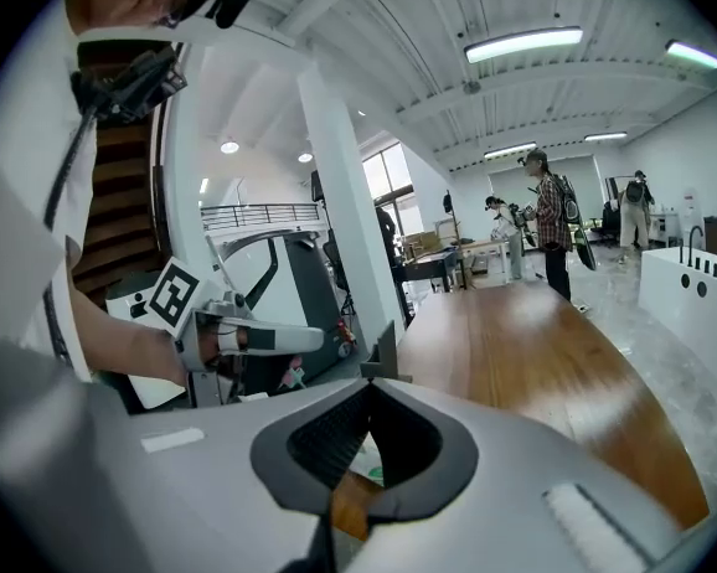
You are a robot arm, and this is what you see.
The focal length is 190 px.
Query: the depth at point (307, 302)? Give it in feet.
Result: 4.1 feet
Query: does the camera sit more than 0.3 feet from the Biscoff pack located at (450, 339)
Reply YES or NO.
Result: no Biscoff pack in this image
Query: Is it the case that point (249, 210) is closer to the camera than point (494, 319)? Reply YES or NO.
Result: NO
